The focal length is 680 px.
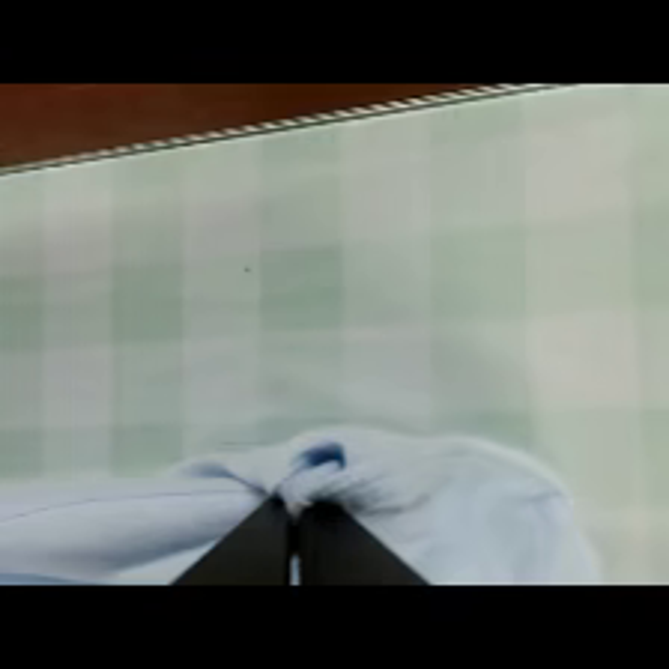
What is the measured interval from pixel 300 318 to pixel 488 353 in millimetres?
87

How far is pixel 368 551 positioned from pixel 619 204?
214 millimetres

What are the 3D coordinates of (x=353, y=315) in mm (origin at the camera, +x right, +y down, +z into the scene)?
(29, -26, 316)

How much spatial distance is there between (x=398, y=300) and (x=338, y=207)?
0.053 meters

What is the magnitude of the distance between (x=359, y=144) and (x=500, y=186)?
0.068 metres

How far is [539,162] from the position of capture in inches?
11.65

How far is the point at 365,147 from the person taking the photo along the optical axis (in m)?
0.319

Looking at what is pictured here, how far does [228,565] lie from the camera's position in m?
0.138

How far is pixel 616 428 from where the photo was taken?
282mm

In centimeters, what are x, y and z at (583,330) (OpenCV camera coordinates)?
(12.3, -1.7, 28.7)

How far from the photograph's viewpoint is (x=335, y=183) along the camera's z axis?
1.058ft

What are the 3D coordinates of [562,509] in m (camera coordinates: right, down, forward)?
(0.114, 0.057, 0.286)

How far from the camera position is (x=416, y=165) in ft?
1.023

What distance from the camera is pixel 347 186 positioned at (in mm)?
320

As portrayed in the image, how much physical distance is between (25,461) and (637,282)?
1.004ft

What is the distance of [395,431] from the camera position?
308 millimetres

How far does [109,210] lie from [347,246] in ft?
0.427

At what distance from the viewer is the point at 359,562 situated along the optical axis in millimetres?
140
